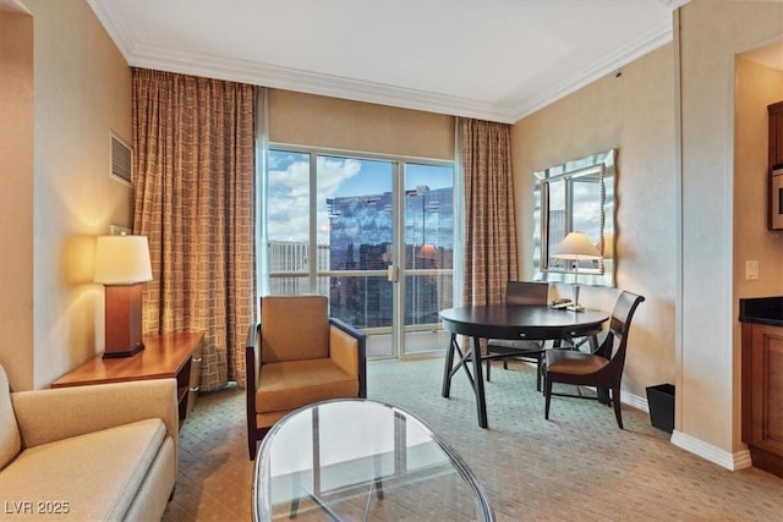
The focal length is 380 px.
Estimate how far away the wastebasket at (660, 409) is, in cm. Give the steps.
Endpoints: (665, 383), (665, 432)
Real size ≈ 33.8 cm
Apparent size = 432 - 383 = 49 px
Depth = focal length · real size / apparent size = 380 · 33.8 / 49 = 262.1 cm
